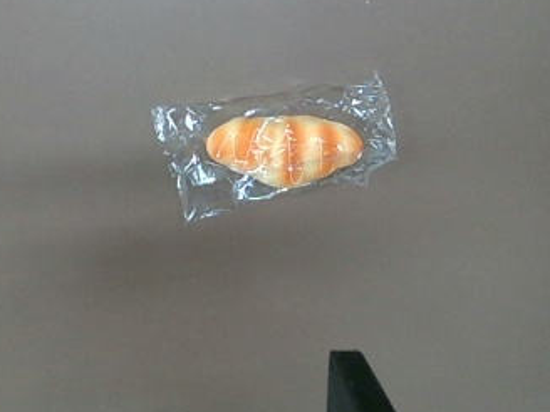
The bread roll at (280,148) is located 38.8cm from the end effector's fingertips.
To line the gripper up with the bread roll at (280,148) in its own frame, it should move 9.7cm right and 3.4cm down.
